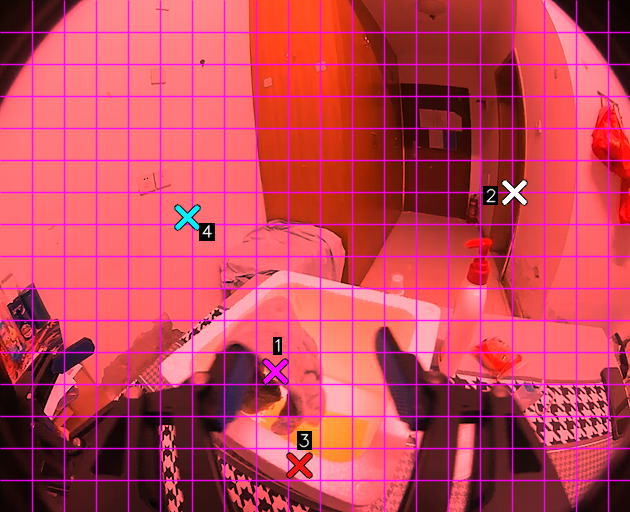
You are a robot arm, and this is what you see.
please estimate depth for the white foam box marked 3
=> 90 millimetres from the camera.
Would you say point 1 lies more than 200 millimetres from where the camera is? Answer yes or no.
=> no
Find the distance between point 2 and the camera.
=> Close to 1748 millimetres.
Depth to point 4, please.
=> 1052 millimetres, roughly.
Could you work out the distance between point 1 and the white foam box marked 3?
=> About 52 millimetres.
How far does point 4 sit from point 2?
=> It comes to 2806 millimetres.
